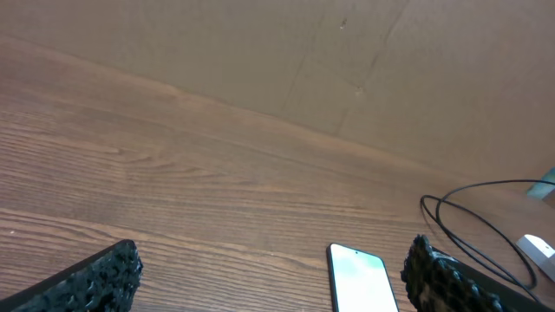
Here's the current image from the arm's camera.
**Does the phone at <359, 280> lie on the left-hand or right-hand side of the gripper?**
right

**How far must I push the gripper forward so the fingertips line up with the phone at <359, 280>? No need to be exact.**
15 centimeters

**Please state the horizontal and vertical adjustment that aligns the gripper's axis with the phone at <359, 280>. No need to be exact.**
9 centimeters to the right / 19 centimeters down

